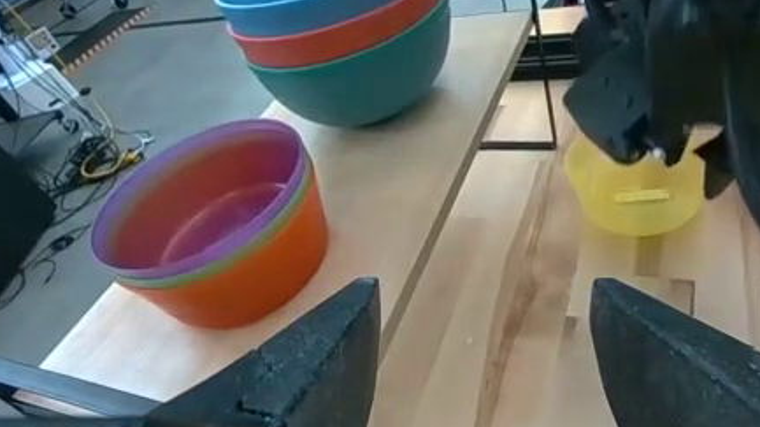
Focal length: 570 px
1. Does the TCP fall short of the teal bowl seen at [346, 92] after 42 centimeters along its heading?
Nope
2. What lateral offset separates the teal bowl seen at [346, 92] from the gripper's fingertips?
6.7 centimeters left
